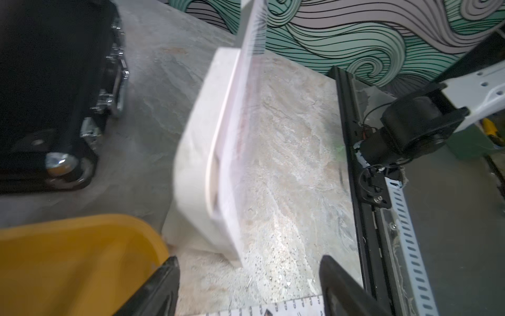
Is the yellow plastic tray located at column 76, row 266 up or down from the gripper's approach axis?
down
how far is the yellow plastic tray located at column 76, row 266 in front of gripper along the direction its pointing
about 5.2 cm
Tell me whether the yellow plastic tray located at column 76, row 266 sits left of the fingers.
yes
